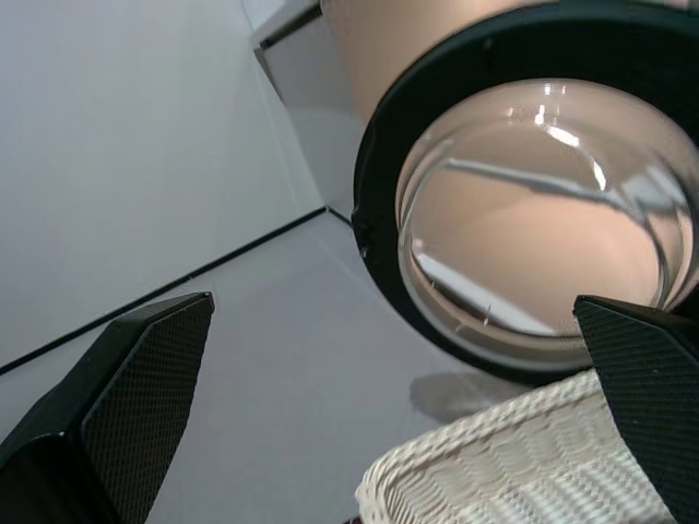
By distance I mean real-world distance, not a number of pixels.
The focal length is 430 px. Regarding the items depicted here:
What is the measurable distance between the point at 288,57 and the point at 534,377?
120.3cm

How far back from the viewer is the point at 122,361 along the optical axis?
7.6cm

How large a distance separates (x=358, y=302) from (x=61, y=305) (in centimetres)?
124.1

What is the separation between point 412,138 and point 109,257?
1.589 meters

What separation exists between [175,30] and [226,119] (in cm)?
33.0

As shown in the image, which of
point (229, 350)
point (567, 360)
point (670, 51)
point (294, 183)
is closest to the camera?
point (670, 51)

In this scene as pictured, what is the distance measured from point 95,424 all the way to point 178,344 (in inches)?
1.13

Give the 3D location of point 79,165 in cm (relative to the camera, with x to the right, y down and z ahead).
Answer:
(-94.1, -35.7, 148.6)

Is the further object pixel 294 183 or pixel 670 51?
pixel 294 183

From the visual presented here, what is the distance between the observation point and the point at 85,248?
5.278 feet

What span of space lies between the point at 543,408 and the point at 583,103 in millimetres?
234

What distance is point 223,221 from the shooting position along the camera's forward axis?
1.779 m

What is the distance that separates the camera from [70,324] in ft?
5.588

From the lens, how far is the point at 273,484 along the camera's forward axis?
2.558ft

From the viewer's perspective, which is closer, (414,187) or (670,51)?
(670,51)

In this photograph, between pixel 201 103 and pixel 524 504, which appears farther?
pixel 201 103

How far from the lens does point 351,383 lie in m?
0.940

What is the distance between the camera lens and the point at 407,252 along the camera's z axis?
1.487ft

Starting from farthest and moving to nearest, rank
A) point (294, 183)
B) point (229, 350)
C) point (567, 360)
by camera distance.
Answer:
point (294, 183) → point (229, 350) → point (567, 360)

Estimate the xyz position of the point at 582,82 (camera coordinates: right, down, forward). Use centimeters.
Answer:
(18.2, -14.3, 32.7)

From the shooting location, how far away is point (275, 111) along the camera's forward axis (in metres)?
1.670

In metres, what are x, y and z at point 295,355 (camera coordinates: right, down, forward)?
(-0.132, 0.225, 1.090)

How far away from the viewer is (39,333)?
166.8 centimetres
